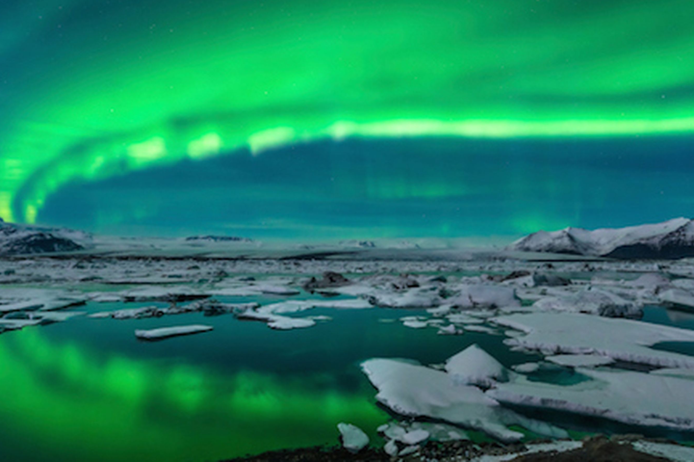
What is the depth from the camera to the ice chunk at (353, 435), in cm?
413.3
